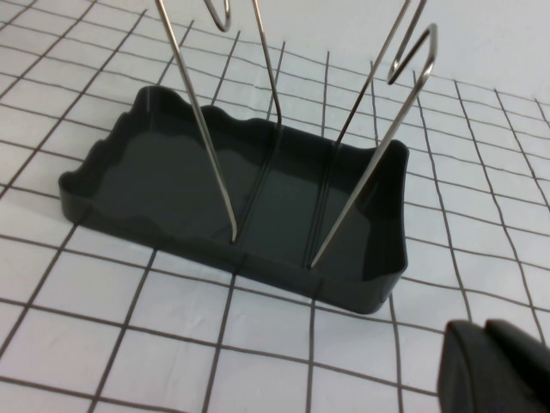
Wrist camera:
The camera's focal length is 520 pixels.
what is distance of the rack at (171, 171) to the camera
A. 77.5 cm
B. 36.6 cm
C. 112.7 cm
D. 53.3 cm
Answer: B
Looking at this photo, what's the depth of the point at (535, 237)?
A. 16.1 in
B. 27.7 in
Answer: A
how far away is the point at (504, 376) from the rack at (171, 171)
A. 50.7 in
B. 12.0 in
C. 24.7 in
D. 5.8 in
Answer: B
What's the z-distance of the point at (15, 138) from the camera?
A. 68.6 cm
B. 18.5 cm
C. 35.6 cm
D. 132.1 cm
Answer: C
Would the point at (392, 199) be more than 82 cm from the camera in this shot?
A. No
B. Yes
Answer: A
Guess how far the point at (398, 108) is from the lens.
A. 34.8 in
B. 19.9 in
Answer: B
